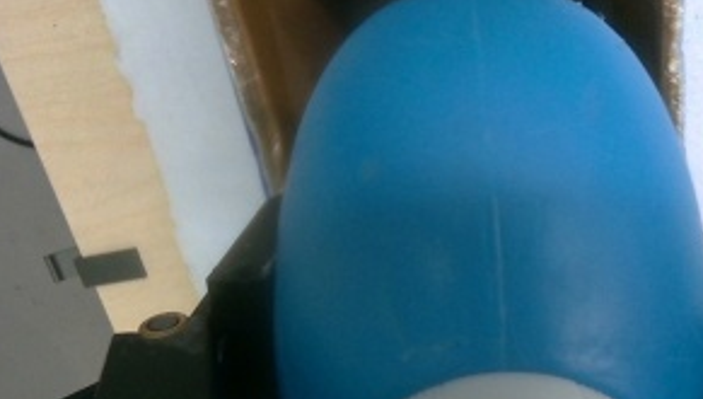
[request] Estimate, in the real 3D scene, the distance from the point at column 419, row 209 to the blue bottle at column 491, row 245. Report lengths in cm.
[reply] 1.0
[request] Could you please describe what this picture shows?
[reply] A smooth, rounded blue plastic object that looks like a bottle is seen close up beside a black gripper part, with a brown container, a white surface and light-coloured wood behind it.
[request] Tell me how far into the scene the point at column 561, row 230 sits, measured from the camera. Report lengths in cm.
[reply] 6.1
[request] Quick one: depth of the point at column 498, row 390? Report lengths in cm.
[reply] 5.5
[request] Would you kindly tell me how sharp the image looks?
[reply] The image is somewhat soft and slightly blurry.
